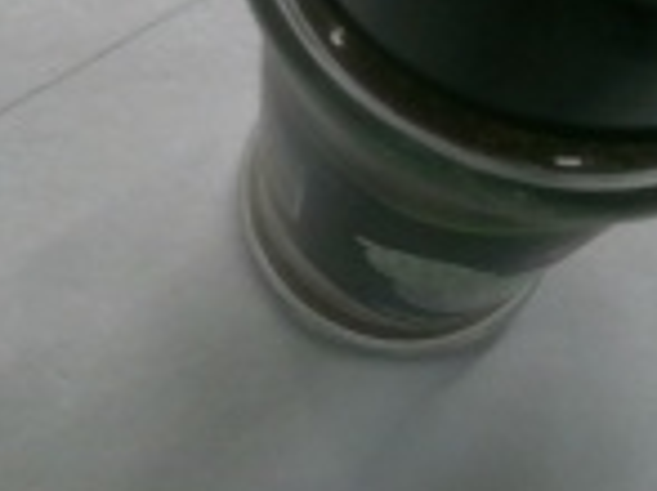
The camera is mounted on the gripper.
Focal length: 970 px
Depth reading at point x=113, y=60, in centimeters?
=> The distance between the camera and point x=113, y=60 comes out to 13.7cm.
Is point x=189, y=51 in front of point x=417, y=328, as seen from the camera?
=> no
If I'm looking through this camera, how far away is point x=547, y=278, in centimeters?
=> The distance between the camera and point x=547, y=278 comes out to 13.4cm.
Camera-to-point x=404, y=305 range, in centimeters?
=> The picture puts point x=404, y=305 at a depth of 10.2cm.
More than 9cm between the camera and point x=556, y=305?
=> yes
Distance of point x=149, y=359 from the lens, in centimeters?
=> The camera sees point x=149, y=359 at a depth of 12.8cm.
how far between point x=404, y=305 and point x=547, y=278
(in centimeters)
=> Point x=404, y=305 and point x=547, y=278 sit about 3.9cm from each other.
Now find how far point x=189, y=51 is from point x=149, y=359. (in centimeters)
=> Point x=189, y=51 lies at a distance from point x=149, y=359 of about 4.4cm.
